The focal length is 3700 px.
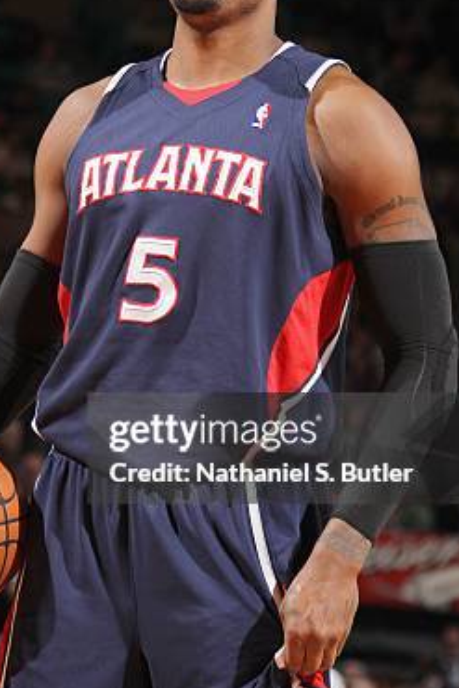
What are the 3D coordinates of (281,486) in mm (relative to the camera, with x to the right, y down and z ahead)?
(83, 227, 5907)

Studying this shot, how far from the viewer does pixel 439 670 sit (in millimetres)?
20065

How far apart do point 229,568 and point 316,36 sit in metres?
24.8

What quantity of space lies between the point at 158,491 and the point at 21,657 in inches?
14.2

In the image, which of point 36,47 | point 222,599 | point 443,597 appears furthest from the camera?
point 36,47

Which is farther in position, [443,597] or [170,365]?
[443,597]

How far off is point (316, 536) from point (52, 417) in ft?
1.61

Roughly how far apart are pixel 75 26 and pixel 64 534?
945 inches

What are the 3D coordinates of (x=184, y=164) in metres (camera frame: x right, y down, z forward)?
(-0.07, -0.29, 6.05)

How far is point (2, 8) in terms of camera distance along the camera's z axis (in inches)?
1162

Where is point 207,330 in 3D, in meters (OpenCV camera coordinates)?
(-0.04, -0.02, 5.88)

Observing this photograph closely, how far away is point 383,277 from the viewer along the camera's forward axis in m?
5.93

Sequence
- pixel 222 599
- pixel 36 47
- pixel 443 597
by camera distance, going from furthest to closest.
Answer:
pixel 36 47 > pixel 443 597 > pixel 222 599

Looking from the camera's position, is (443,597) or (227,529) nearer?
(227,529)

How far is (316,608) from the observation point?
5419mm

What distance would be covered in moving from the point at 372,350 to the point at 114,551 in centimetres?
1752

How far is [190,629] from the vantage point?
5.67 meters

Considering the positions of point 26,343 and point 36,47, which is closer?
point 26,343

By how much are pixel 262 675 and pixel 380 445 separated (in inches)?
15.6

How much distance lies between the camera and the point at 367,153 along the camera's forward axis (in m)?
5.92

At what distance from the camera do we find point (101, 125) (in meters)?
6.38

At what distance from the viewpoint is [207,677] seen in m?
5.64

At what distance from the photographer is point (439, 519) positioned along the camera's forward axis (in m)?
22.4
